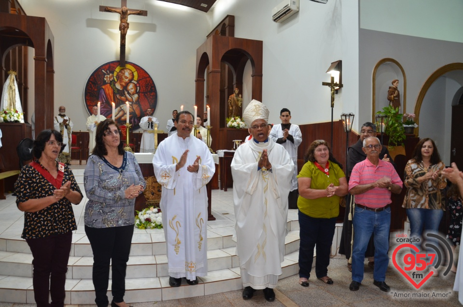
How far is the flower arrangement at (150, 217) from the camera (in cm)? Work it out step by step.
Edges: (135, 217), (161, 217)
Real size ≈ 35.5 cm
Size in the image = 161 - 135 = 26 px
Focal length ≈ 360 px
Depth = focal length · real size / size in the image = 360 · 35.5 / 26 = 491.5 cm
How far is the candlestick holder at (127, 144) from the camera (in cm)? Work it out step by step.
Edges: (127, 122), (131, 152)
Real size ≈ 40.2 cm
Size in the image = √((131 - 127)² + (152 - 122)²) = 30 px
Depth = focal length · real size / size in the image = 360 · 40.2 / 30 = 482.4 cm
